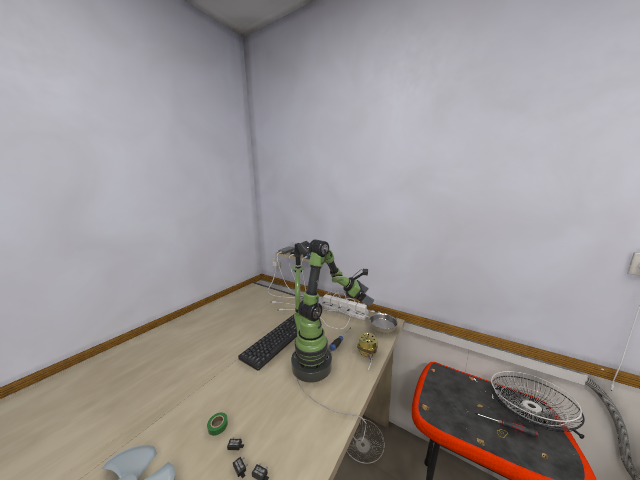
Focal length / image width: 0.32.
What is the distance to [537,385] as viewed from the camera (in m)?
1.08

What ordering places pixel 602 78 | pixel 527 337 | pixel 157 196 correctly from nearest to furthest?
pixel 602 78, pixel 527 337, pixel 157 196

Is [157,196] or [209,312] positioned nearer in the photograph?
[157,196]

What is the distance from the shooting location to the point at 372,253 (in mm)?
1404

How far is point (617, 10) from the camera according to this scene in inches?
29.84

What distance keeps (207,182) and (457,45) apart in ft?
4.91

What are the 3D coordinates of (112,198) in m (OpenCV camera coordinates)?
(-1.002, -0.200, 1.107)

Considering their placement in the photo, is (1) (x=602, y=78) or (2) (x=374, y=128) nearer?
(1) (x=602, y=78)

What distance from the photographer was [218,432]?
2.423ft

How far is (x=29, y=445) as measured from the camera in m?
0.72

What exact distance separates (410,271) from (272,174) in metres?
1.17

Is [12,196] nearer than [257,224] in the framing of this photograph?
Yes

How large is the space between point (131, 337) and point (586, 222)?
2.15 metres

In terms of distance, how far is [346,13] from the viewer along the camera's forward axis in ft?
3.95

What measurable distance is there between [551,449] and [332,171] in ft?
5.05

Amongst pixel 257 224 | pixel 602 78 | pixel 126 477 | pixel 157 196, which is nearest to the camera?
pixel 126 477

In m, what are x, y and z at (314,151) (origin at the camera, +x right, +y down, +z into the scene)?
(-0.035, -0.569, 1.475)

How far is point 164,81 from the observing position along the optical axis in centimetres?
123.2

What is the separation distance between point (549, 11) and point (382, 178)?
0.82m

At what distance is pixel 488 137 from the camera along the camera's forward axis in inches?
39.36

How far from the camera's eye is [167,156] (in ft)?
4.21

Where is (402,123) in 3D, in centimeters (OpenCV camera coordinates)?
(42.1, -59.4, 116.9)

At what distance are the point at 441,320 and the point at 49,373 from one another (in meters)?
1.86
